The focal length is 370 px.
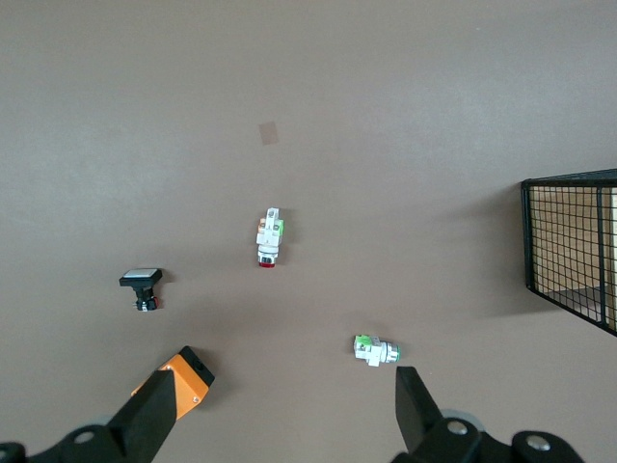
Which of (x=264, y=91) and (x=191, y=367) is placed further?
(x=191, y=367)

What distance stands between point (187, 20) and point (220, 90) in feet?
0.333

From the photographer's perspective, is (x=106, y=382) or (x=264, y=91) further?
(x=106, y=382)

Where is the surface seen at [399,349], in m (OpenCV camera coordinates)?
(0.128, 0.165, 0.541)

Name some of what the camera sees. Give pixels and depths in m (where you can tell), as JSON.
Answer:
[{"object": "wood-topped black wire rack", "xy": [574, 251]}, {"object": "red button", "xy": [269, 239], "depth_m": 0.510}, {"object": "black-based switch", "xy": [144, 288], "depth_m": 0.536}, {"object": "white-green switch", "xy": [374, 350], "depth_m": 0.521}]

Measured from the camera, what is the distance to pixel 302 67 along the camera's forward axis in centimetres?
50.6

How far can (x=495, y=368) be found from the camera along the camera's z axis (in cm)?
55.3

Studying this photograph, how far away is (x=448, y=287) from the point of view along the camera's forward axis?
1.769 ft

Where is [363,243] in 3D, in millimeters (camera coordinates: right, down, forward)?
(75, 11, 537)

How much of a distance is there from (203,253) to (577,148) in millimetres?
542

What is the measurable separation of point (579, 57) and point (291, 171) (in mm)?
407

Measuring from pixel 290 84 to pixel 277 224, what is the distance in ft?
0.631

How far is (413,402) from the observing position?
122mm

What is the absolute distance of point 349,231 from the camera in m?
0.536

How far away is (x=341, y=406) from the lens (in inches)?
22.69

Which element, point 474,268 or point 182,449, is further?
point 182,449

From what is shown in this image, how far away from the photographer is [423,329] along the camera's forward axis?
0.551 m

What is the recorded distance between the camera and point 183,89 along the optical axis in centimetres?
51.9
